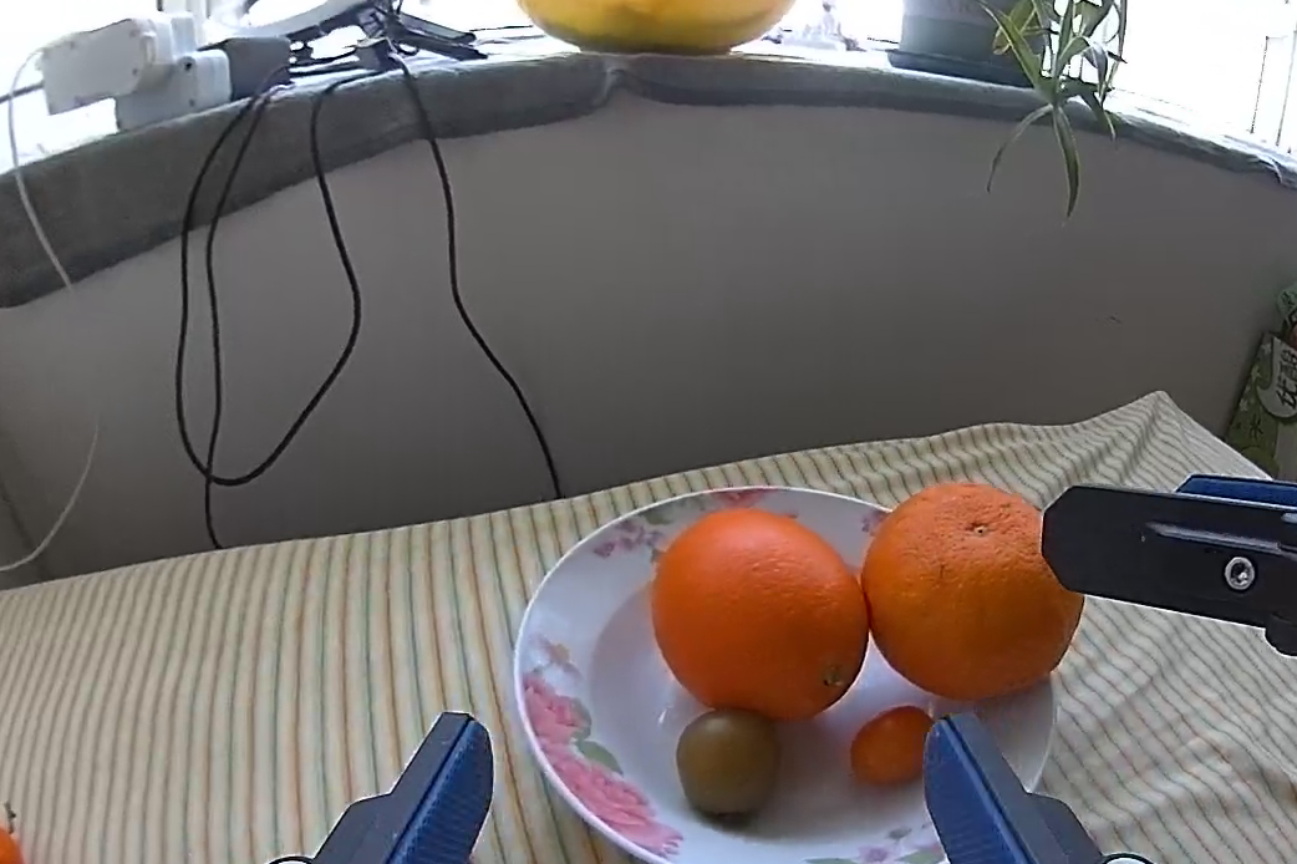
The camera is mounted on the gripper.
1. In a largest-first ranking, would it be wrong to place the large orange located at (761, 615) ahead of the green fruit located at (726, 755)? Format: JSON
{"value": "no"}
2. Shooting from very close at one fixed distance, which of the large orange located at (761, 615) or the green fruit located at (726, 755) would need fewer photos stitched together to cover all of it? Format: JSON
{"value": "the green fruit"}
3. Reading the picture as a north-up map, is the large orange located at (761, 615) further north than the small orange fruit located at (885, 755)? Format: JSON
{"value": "yes"}
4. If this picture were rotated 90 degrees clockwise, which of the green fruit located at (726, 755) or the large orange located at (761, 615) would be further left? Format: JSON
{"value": "the green fruit"}
